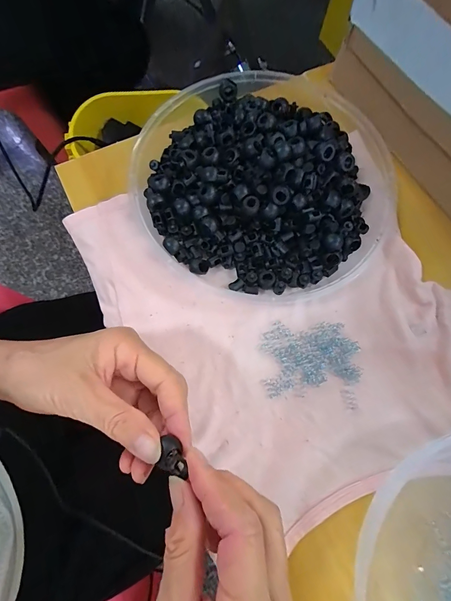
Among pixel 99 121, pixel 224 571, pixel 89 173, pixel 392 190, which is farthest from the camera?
pixel 99 121

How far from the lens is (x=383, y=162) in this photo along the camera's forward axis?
292 mm

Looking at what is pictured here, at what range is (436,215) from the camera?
324 mm

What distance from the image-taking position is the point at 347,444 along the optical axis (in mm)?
252

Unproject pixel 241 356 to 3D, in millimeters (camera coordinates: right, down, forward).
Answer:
(14, 49, 270)

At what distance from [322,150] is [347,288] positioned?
12.6 cm

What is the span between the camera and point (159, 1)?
113.6 cm

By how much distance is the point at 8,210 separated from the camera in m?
0.867

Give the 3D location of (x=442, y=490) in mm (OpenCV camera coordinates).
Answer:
(170, 149, 243)

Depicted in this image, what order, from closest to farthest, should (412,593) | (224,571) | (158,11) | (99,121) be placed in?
(224,571) → (412,593) → (99,121) → (158,11)

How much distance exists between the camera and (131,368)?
0.199 m

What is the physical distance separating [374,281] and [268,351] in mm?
120

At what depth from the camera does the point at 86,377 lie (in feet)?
0.625

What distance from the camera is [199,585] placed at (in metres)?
0.142

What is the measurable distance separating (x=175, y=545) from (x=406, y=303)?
26.1 centimetres

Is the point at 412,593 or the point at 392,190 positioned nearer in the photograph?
the point at 412,593

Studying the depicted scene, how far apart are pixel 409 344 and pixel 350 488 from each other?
0.131 metres

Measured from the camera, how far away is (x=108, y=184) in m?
0.354

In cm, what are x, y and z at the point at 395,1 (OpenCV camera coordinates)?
(14.0, -24.5, 25.4)

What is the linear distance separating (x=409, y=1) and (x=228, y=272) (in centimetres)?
26.0

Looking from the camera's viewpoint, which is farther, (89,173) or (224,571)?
(89,173)

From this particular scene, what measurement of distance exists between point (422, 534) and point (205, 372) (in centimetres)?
20.3

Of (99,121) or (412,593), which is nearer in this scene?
(412,593)
